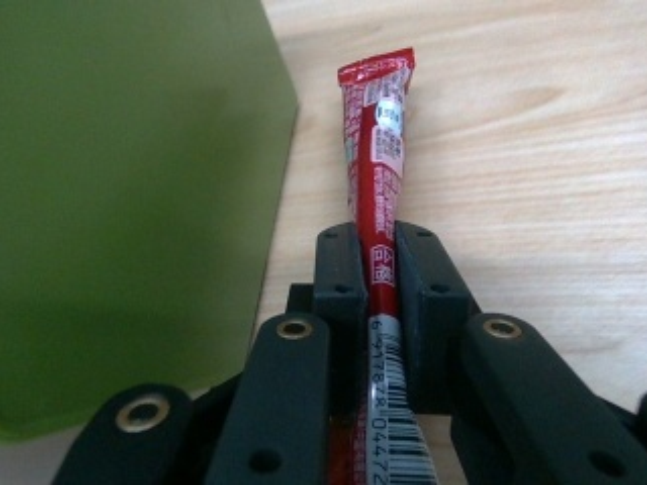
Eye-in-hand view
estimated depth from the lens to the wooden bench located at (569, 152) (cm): 13.8
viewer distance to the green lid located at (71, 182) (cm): 7.1
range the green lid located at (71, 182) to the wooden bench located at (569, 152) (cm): 13.8
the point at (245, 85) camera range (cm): 13.5
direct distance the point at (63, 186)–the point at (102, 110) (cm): 1.7
